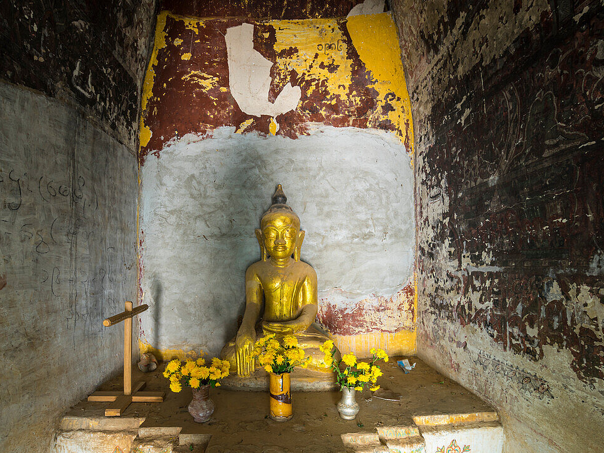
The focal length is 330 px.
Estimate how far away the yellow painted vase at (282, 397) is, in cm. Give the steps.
Edges: (280, 373), (281, 421)
True span ≈ 39.0 cm
Span in pixels = √((281 − 280)² + (421 − 373)²) = 48 px
Depth = focal length × true span ÷ span in pixels = 330 × 39.0 ÷ 48 = 268.1 cm
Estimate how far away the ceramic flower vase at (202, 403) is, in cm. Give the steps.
Edges: (201, 385), (201, 423)
True span ≈ 30.1 cm
Span in pixels = 423 − 385 = 38 px
Depth = focal length × true span ÷ span in pixels = 330 × 30.1 ÷ 38 = 261.4 cm
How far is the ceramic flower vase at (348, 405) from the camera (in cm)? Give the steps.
Edges: (347, 387), (347, 420)
True span ≈ 27.1 cm
Span in pixels = 420 − 387 = 33 px
Depth = focal length × true span ÷ span in pixels = 330 × 27.1 ÷ 33 = 271.0 cm
